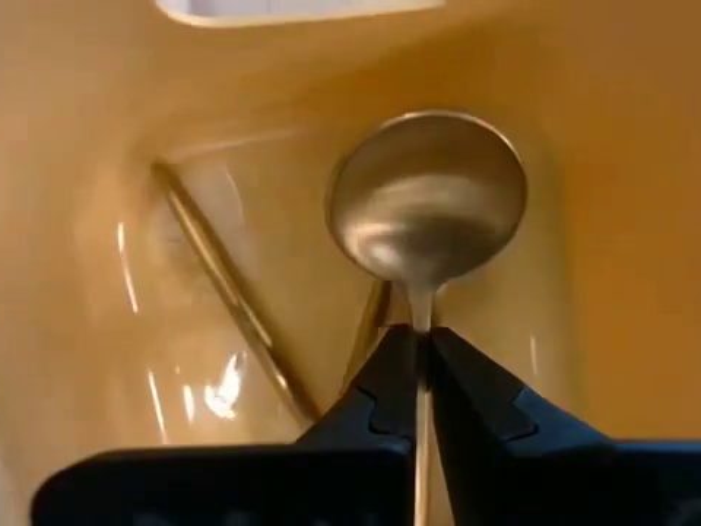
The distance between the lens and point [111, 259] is 133 millimetres.
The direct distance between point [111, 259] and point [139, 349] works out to 26 millimetres.
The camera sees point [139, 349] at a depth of 133 millimetres.
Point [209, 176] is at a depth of 129 millimetres.
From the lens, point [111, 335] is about 134 millimetres away.
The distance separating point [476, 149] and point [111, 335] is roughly 108 millimetres.
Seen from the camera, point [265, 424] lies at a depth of 133 millimetres.
